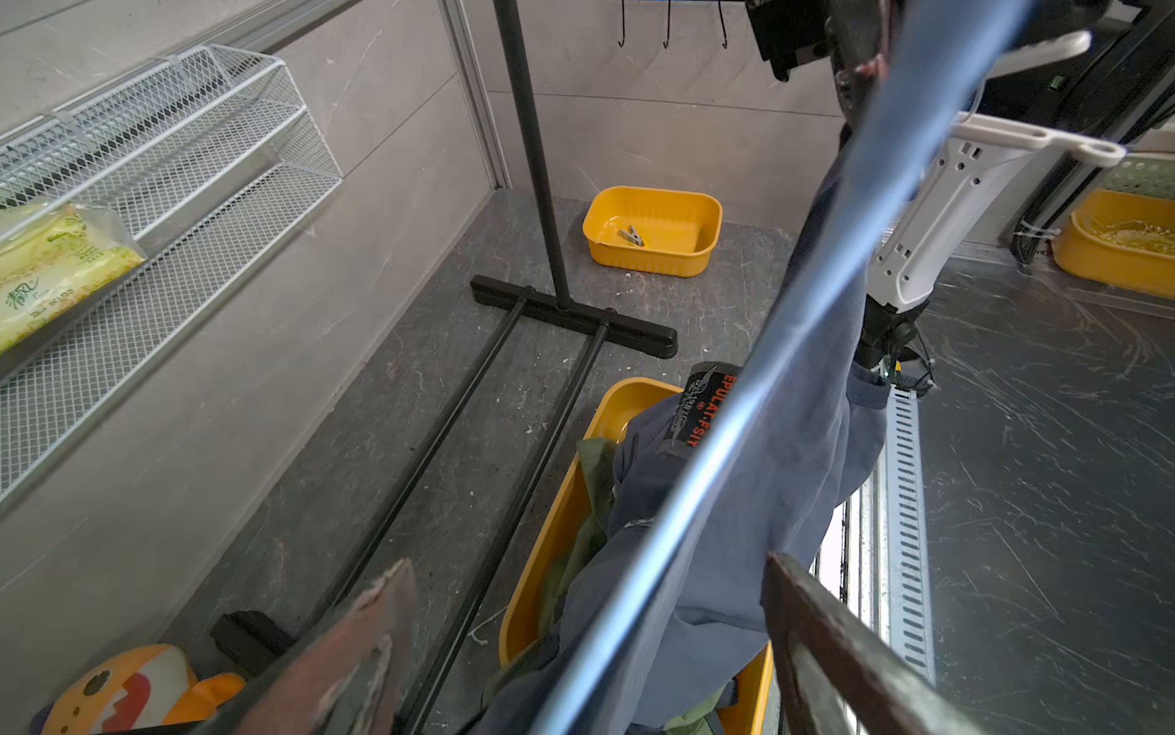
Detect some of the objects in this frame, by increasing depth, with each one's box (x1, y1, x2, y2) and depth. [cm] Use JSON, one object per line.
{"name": "orange plush toy", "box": [31, 644, 245, 735], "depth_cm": 42.2}
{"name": "black metal clothes rack", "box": [211, 0, 677, 735], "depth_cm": 46.6}
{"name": "yellow plastic basket", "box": [499, 378, 774, 735], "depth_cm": 57.3}
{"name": "yellow plastic basket", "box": [583, 186, 723, 277], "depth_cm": 82.7}

